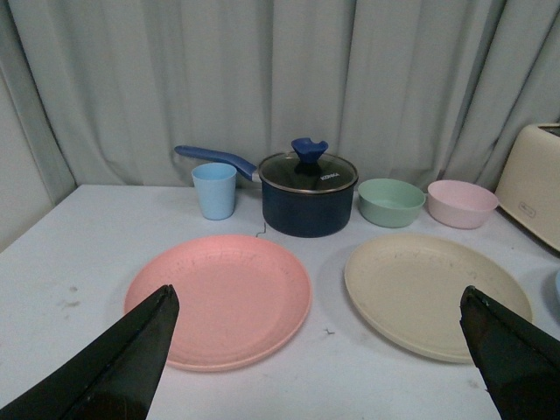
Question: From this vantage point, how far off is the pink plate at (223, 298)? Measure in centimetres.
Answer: I'd estimate 45.1 cm.

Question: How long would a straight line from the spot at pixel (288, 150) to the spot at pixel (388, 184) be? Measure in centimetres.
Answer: My estimate is 20.8 cm.

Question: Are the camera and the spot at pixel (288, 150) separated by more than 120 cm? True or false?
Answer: False

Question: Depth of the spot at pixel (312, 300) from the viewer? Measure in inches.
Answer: Maybe 18.1 in.

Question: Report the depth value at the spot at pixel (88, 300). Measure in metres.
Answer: 0.452 m or so.

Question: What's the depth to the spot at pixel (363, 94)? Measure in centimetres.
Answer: Its depth is about 59.1 cm.

